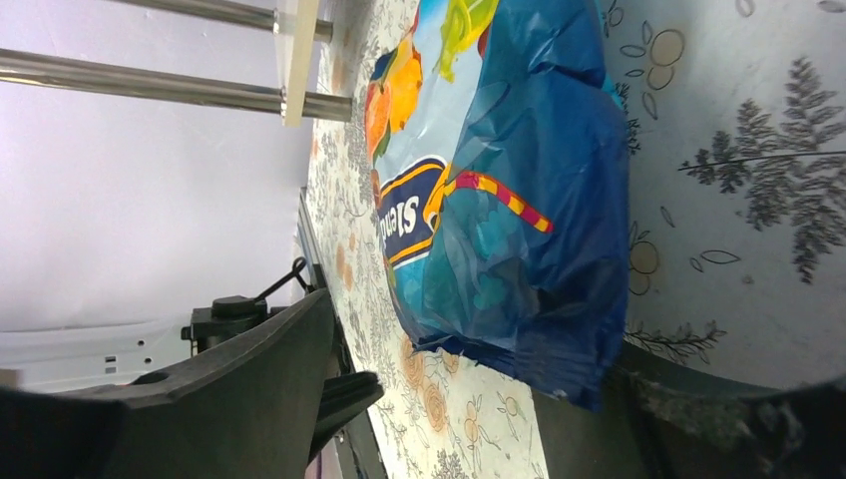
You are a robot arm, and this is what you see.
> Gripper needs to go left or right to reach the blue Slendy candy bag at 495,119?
Right.
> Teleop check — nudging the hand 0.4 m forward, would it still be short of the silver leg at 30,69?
No.
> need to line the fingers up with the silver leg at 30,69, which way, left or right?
Left.
